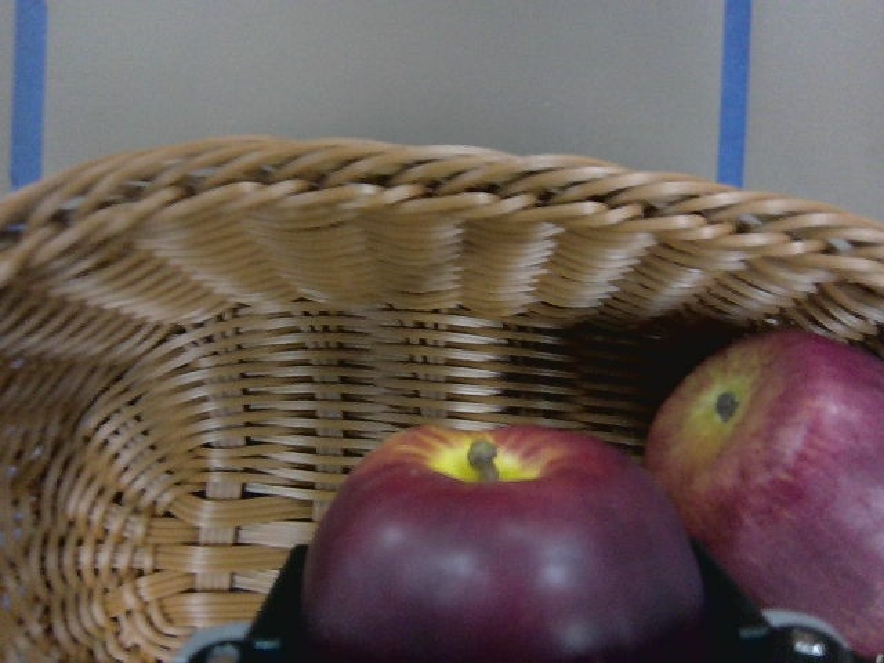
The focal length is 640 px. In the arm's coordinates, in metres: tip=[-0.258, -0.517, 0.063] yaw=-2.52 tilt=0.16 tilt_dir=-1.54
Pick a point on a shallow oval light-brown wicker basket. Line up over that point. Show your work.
Shallow oval light-brown wicker basket: at (231, 311)
Going straight down, the gripper lands at: (492, 562)
Error right in the picture ≈ -0.071 m
Error up in the picture ≈ 0.066 m
Picture right, in the arm's axes = (cos(yaw), sin(yaw)) = (cos(-2.52), sin(-2.52)) = (-0.813, -0.582)
Picture up, in the arm's axes = (-sin(yaw), cos(yaw)) = (0.582, -0.813)
Move = error right · picture right + error up · picture up = -0.071 · (-0.813, -0.582) + 0.066 · (0.582, -0.813) = (0.096, -0.012) m
Goal = tip + move = (-0.258, -0.517) + (0.096, -0.012) = (-0.162, -0.529) m
Distance to move = √(0.096² + (-0.012)²) = 0.097 m
Lined up already (within 0.02 m)? 0.097 ≥ 0.02, so no
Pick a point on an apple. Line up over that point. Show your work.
Apple: at (514, 544)
Going straight down, the gripper lands at: (492, 562)
Error right in the picture ≈ 0.001 m
Error up in the picture ≈ 0.014 m
Picture right, in the arm's axes = (cos(yaw), sin(yaw)) = (cos(-2.52), sin(-2.52)) = (-0.813, -0.582)
Picture up, in the arm's axes = (-sin(yaw), cos(yaw)) = (0.582, -0.813)
Move = error right · picture right + error up · picture up = 0.001 · (-0.813, -0.582) + 0.014 · (0.582, -0.813) = (0.007, -0.012) m
Goal = tip + move = (-0.258, -0.517) + (0.007, -0.012) = (-0.251, -0.529) m
Distance to move = √(0.007² + (-0.012)²) = 0.014 m
Lined up already (within 0.02 m)? 0.014 < 0.02, so yes
